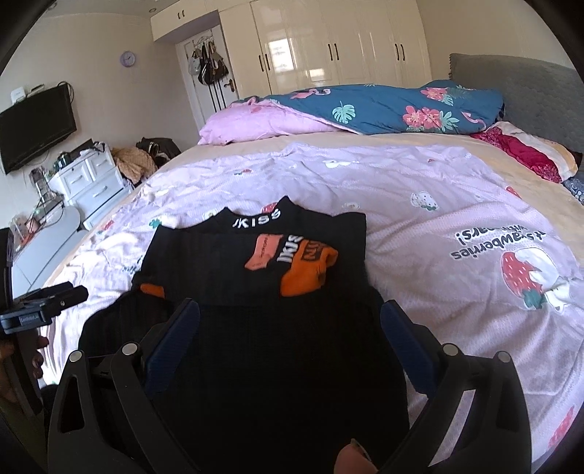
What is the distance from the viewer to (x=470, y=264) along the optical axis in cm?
23.5

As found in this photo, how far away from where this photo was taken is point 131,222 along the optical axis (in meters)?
0.535

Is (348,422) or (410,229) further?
(410,229)

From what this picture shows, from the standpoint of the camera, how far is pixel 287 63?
6.520 ft

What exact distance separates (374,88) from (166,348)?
1.158m

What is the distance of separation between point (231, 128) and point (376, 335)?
4.211ft

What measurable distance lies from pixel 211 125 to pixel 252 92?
1.525 m

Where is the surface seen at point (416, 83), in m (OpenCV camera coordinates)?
(1.517, -1.888, 1.881)

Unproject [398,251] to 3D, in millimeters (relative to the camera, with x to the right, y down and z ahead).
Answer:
(152, 16, 290)

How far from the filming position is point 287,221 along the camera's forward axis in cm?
38.3

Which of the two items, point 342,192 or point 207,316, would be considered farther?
point 342,192

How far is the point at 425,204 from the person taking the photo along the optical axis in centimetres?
36.9

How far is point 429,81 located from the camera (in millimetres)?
1811

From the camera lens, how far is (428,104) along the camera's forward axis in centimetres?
74.6

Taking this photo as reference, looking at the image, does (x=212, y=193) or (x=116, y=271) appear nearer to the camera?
(x=116, y=271)

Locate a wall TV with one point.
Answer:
(37,124)

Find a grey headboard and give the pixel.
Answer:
[529,95]

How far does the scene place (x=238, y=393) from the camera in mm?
164

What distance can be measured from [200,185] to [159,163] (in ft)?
5.561
